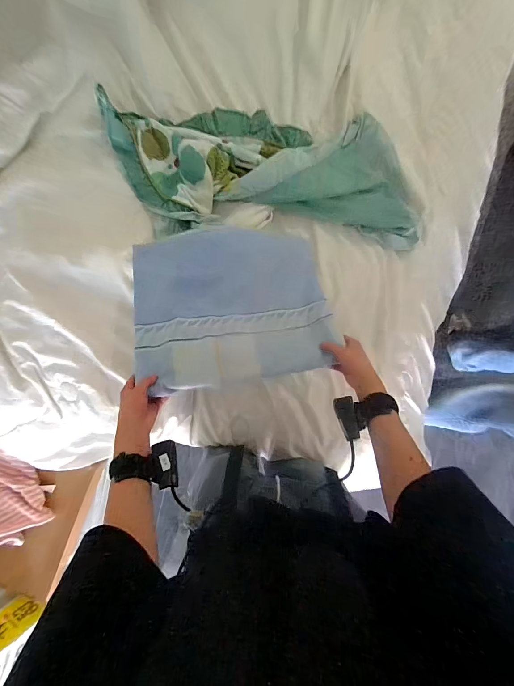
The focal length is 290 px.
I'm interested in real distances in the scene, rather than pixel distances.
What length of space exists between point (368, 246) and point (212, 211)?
36.7cm

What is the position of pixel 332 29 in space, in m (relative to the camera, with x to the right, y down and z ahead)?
(0.157, -0.652, 0.613)

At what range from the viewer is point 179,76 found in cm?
62.6

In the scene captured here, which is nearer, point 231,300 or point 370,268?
point 231,300

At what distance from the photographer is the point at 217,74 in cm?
64.3

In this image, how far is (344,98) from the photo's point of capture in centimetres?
64.6

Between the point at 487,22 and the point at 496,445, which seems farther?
the point at 496,445

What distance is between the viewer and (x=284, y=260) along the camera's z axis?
609 millimetres

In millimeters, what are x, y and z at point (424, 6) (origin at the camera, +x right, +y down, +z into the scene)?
(360, -724, 633)

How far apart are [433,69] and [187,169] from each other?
59.2cm

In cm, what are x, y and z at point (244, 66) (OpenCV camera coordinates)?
(-2.7, -60.3, 64.3)

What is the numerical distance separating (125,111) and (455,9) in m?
0.739

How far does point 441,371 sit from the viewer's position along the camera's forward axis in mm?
1243

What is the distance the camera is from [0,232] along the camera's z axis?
55.5 centimetres

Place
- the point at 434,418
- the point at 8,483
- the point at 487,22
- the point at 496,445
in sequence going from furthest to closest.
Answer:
1. the point at 496,445
2. the point at 434,418
3. the point at 8,483
4. the point at 487,22

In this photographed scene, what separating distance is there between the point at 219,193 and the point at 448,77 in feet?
1.885

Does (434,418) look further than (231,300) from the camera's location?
Yes

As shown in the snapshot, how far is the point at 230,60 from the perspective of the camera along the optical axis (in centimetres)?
63.7

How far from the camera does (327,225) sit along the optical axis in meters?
0.681

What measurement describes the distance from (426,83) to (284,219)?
43.6cm

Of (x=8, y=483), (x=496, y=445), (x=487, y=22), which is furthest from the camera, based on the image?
(x=496, y=445)

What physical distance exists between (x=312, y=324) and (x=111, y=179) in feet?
1.717

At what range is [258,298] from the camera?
61.9 cm
